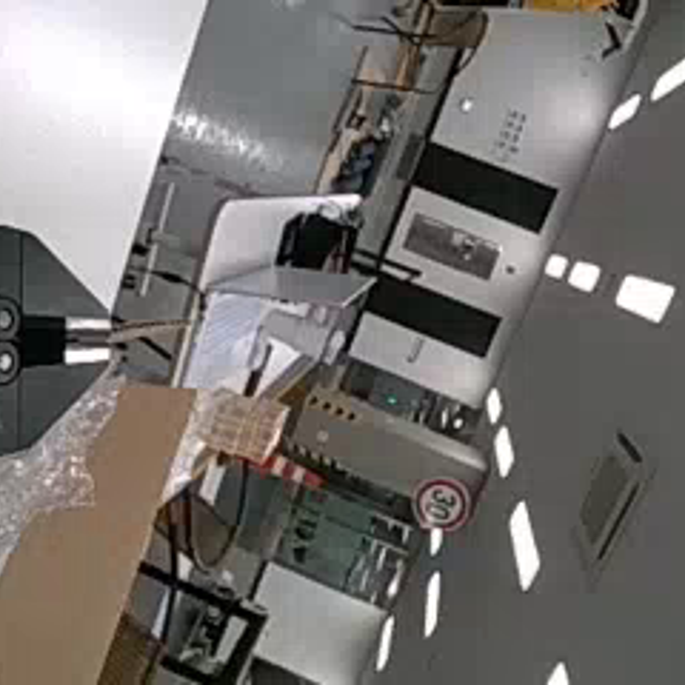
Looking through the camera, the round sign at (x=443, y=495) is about 16 feet away.
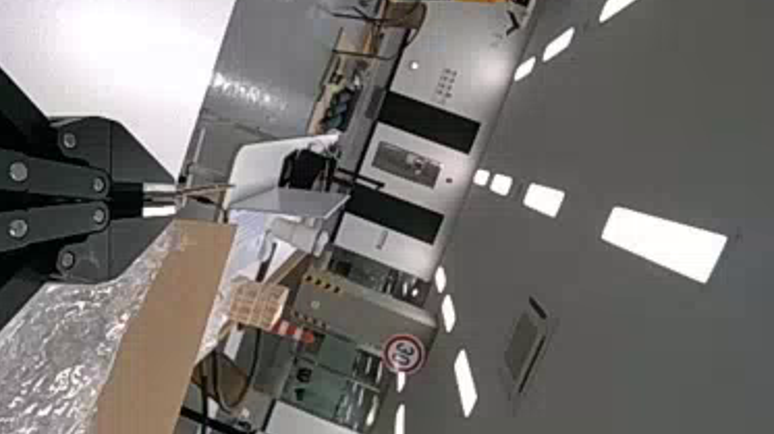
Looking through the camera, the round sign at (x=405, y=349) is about 16 feet away.
